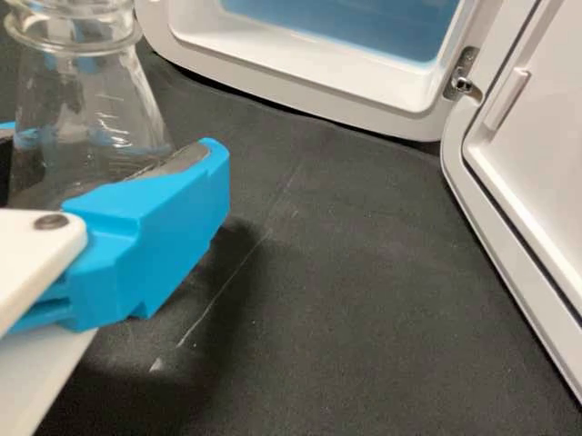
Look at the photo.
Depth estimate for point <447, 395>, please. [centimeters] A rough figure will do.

About 17 cm.

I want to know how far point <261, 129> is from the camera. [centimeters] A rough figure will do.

About 29 cm.

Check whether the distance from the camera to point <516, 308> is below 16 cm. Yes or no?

No.

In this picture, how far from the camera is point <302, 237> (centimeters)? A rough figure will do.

About 22 cm.

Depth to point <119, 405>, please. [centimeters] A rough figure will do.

About 15 cm.

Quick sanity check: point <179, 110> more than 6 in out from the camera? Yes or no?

Yes.

